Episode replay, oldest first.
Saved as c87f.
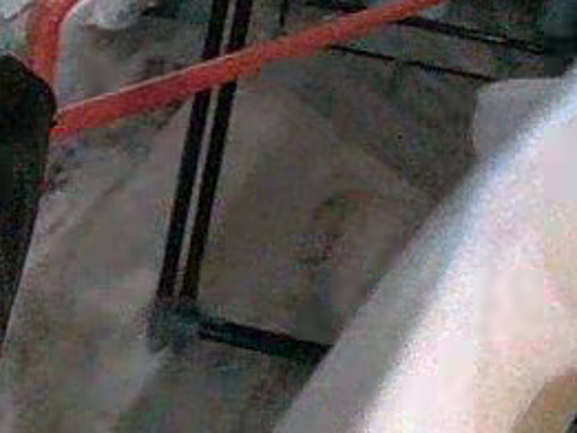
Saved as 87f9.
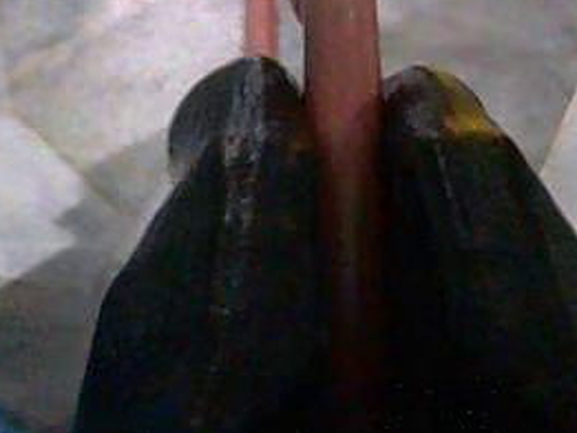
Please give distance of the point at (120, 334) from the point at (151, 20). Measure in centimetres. 82.0 centimetres
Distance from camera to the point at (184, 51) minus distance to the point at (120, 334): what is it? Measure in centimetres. 77.6 centimetres
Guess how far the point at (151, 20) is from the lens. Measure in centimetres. 85.0 centimetres
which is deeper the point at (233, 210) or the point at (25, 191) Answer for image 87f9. the point at (25, 191)
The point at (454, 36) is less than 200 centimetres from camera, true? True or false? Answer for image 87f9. true
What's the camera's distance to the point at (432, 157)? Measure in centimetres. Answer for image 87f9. 7.3 centimetres
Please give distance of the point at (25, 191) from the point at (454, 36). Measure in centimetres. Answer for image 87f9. 43.2 centimetres
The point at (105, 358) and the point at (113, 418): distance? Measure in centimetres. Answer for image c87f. 6.9 centimetres
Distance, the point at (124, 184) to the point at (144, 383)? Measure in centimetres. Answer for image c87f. 28.7 centimetres
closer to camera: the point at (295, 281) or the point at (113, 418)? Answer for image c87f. the point at (113, 418)
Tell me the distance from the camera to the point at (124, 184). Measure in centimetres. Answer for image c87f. 111.7 centimetres
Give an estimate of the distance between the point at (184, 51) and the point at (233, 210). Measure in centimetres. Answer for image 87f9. 79.3 centimetres
